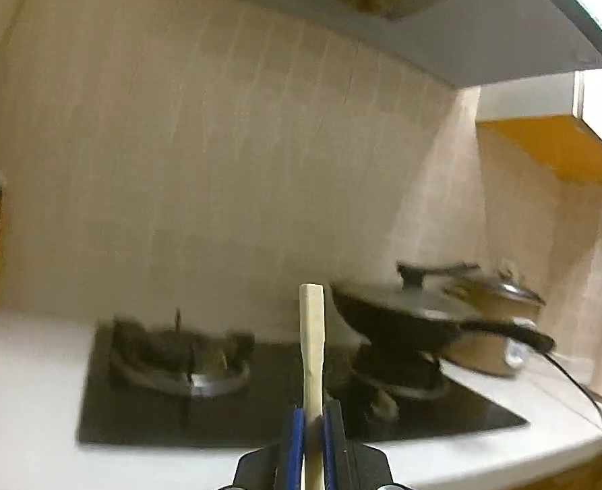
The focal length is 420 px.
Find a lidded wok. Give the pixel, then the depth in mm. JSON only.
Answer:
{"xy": [403, 314], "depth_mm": 656}

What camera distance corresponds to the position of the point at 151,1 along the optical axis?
764 millimetres

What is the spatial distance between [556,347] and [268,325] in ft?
3.46

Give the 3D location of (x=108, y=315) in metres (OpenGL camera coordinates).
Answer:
(-0.407, -0.136, -0.801)

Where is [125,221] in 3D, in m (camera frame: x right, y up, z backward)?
(-0.361, 0.059, -0.806)

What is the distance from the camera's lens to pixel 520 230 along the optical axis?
128.0cm

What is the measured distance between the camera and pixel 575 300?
123.8cm

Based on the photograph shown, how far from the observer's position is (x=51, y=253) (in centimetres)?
74.5

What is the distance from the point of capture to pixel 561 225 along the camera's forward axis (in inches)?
52.88

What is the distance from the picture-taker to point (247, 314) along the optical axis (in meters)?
0.93

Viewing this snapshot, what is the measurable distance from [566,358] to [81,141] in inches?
62.12

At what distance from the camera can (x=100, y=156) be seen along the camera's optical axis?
0.77 m

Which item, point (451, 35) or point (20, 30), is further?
point (451, 35)

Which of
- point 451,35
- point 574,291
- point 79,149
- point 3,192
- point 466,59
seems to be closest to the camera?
point 3,192

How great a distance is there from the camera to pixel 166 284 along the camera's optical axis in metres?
0.85

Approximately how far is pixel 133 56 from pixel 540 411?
44.93 inches

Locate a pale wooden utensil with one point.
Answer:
(313, 341)

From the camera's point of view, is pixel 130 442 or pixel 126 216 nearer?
pixel 130 442

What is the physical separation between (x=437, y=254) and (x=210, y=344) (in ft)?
2.43

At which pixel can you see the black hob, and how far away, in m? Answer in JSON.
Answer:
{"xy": [248, 408], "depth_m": 0.513}
